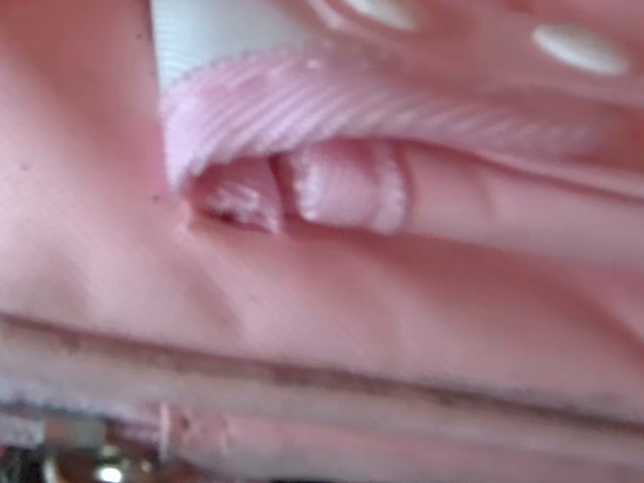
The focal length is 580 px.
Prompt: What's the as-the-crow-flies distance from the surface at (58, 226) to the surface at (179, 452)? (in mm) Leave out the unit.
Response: 28

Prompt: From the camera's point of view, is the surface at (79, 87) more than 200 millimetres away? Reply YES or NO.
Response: NO

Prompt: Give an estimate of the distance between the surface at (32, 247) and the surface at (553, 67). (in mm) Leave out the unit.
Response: 77

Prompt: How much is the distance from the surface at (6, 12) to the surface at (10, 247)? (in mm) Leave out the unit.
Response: 28

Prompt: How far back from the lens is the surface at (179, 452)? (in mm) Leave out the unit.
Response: 70

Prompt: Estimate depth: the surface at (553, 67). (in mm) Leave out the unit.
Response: 94

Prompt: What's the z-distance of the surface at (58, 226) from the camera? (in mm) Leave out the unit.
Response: 60

